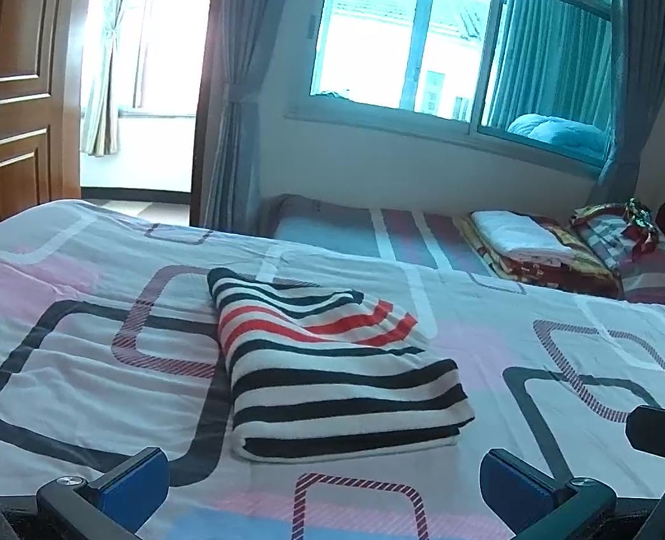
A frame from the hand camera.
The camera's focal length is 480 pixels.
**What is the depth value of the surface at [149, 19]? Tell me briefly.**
It's roughly 3.27 m from the lens.

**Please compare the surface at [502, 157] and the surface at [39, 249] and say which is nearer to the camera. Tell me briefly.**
I'd say the surface at [39, 249].

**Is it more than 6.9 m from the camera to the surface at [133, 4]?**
No.

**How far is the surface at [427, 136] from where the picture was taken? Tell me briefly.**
Around 2.15 m.

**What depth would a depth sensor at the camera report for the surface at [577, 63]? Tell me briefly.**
Around 3.19 m.

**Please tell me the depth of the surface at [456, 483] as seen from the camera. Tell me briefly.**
Looks like 0.37 m.

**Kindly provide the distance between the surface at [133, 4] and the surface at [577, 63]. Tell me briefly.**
roughly 3.53 m

